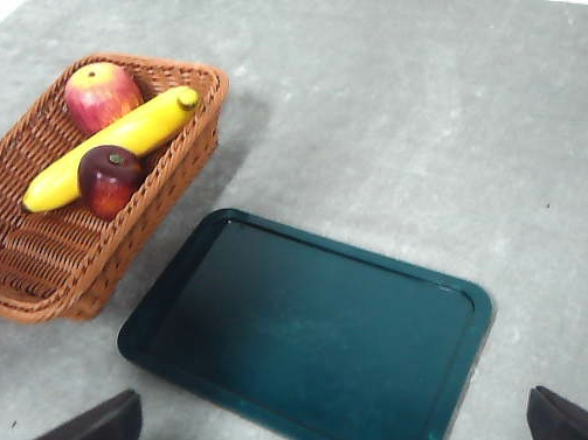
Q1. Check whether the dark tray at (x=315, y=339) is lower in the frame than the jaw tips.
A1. No.

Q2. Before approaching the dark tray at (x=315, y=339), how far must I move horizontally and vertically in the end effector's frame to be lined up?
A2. To line the gripper up with the dark tray at (x=315, y=339) in its own frame, it should move 1.5 cm left and 11.8 cm down.

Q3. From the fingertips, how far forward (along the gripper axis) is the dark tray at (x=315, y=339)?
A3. The forward distance from the fingertips along the tool axis to the dark tray at (x=315, y=339) is 25.6 cm.

